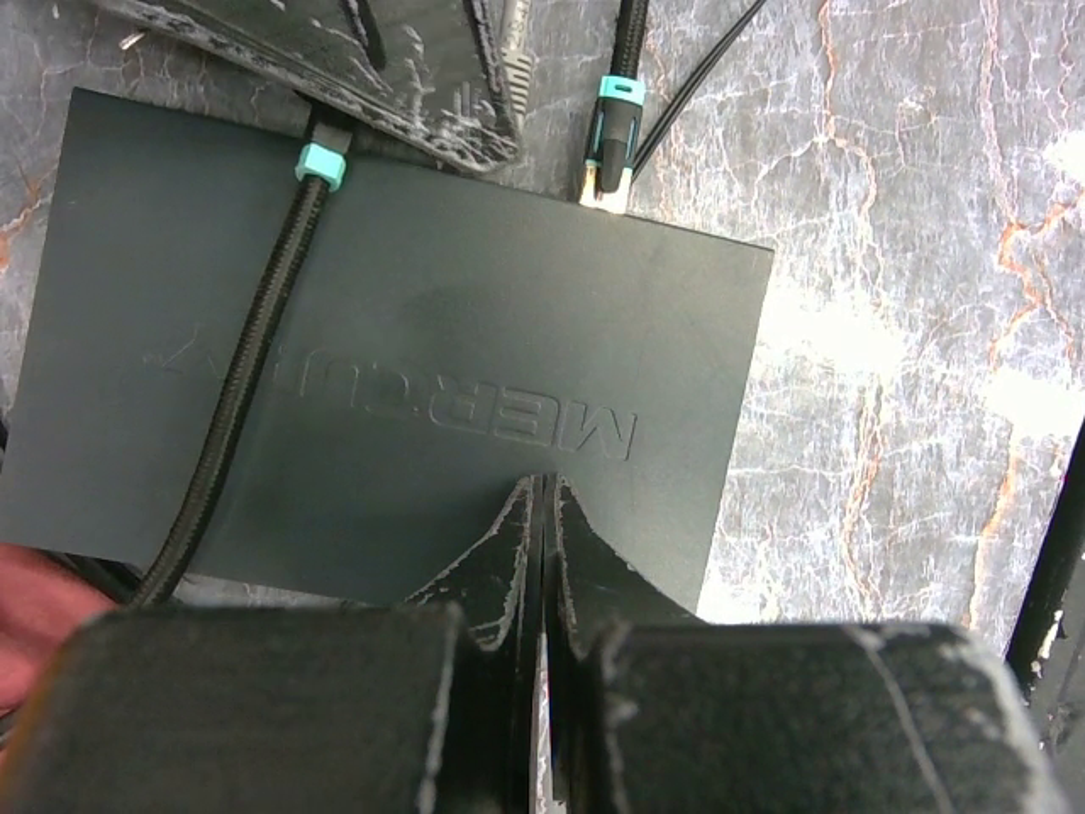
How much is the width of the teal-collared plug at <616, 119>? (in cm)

Roughly 1.1 centimetres

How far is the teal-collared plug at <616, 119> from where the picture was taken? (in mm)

Roughly 157 millimetres

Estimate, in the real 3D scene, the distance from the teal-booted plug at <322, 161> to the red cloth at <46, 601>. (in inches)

Roughly 5.0 inches

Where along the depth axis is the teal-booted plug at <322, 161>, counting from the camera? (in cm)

Roughly 14.0 centimetres

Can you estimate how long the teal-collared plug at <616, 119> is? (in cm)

Roughly 3.3 centimetres

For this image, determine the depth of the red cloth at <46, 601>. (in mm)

Roughly 161 millimetres

